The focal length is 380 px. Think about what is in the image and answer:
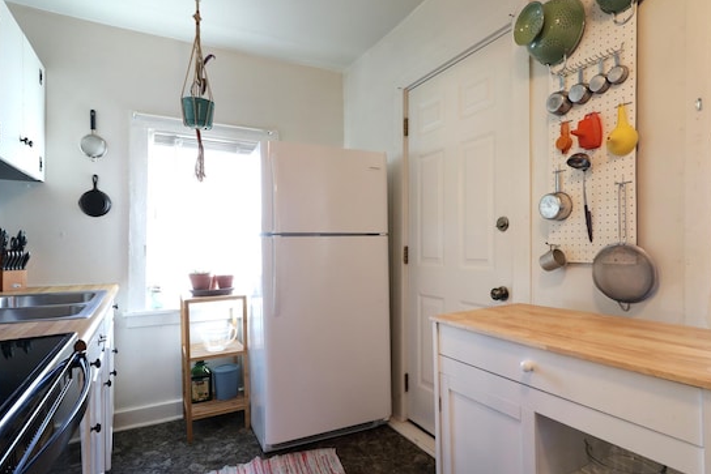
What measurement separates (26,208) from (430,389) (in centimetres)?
254

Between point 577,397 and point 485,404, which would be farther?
point 485,404

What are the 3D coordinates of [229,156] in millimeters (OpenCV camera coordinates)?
(-900, -576, 2763)

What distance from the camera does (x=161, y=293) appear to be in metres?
2.53

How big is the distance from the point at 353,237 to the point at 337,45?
1.40 meters

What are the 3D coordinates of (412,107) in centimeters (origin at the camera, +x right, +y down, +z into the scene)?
(35, -80, 237)

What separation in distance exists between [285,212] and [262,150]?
1.15 ft

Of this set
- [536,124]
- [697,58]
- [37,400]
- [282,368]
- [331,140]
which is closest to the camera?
[37,400]

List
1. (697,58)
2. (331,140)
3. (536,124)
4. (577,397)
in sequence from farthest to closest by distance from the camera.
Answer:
(331,140), (536,124), (697,58), (577,397)

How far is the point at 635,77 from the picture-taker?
4.06 feet

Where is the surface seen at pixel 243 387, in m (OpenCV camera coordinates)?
(-0.75, 1.01, 2.53)

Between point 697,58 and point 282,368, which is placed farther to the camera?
point 282,368

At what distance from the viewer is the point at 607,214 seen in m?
1.30

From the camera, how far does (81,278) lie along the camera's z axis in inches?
90.7

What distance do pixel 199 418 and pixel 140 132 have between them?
1840 mm

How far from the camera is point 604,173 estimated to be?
1313mm

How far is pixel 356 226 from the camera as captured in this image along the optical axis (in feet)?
7.35

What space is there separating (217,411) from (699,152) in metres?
2.56

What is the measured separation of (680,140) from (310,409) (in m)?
1.99

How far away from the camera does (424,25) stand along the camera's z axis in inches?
87.5

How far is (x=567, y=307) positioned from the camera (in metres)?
1.43

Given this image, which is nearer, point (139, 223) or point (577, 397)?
point (577, 397)

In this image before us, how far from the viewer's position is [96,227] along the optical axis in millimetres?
2350
